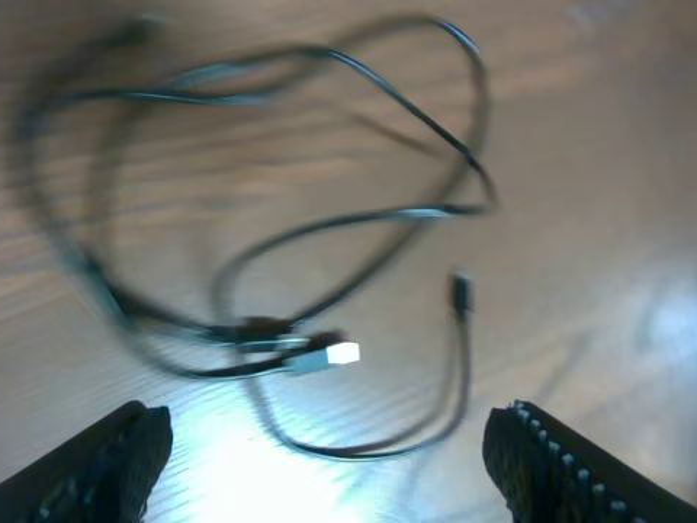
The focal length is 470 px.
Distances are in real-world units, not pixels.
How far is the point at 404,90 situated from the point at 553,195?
137mm

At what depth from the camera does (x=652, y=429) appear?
0.384m

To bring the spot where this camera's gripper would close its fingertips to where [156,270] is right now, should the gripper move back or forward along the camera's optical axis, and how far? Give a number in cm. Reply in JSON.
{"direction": "forward", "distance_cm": 15.8}

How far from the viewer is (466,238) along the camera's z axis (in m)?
0.323

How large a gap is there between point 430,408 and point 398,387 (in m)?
0.029

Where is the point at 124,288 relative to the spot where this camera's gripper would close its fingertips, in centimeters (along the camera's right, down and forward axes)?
(-11.6, -1.9, 15.3)

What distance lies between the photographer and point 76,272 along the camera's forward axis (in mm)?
240

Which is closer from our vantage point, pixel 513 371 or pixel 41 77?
pixel 41 77

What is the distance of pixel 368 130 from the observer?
299mm

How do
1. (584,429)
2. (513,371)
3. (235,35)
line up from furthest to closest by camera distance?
(584,429) → (513,371) → (235,35)

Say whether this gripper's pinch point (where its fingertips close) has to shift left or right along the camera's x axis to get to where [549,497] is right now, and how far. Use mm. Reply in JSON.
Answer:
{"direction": "right", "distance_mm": 38}

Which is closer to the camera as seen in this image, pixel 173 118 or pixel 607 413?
pixel 173 118

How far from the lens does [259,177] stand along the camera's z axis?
0.274m

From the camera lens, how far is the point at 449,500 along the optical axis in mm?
317

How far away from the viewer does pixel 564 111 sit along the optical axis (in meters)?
0.355

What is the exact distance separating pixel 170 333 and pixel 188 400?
3.9 cm

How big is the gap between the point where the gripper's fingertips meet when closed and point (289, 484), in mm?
210

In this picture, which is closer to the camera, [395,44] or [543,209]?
[395,44]

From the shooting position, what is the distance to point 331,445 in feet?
0.944

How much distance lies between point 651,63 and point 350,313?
0.325 meters

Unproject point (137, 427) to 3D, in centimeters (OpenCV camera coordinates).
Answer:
(-4.0, 3.1, 8.7)

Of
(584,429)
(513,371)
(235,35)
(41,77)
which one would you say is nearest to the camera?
(41,77)

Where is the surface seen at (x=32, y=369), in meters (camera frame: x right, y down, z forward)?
(-0.160, 0.055, 0.232)

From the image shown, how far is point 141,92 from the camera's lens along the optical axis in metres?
0.252

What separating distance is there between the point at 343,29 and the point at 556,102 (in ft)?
0.558

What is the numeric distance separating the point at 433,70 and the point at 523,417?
0.907 ft

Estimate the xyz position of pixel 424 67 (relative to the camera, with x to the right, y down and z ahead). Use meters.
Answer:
(0.050, -0.128, 0.314)
